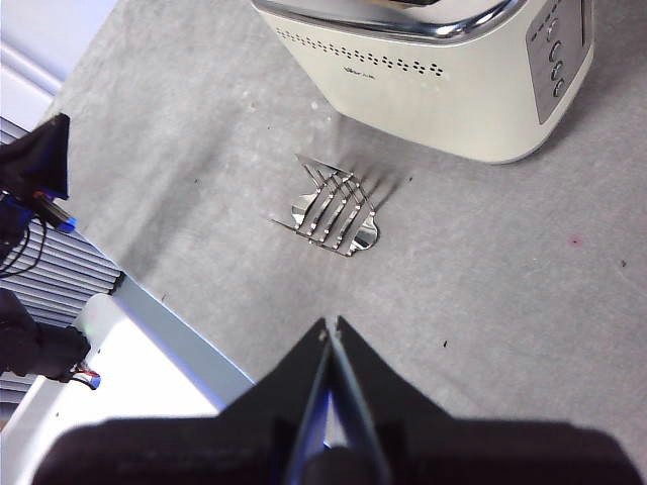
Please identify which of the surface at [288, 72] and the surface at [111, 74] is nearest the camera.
The surface at [288, 72]

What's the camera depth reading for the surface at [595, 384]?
About 328 millimeters

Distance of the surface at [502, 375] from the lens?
About 358 millimeters

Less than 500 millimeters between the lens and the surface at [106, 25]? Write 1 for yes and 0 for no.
0

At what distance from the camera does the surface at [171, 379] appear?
About 517 millimeters

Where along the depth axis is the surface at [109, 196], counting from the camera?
About 682 millimeters

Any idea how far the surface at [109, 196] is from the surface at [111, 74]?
About 260 millimeters

